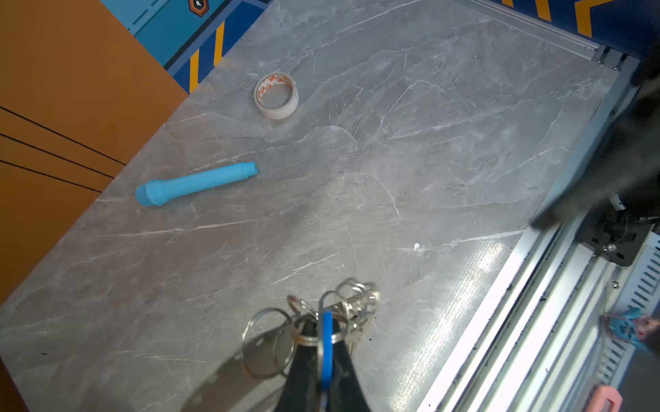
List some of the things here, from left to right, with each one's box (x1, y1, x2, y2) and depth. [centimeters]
- blue plastic toy: [135, 162, 258, 206]; 43.8 cm
- white tape roll: [254, 73, 299, 119]; 50.3 cm

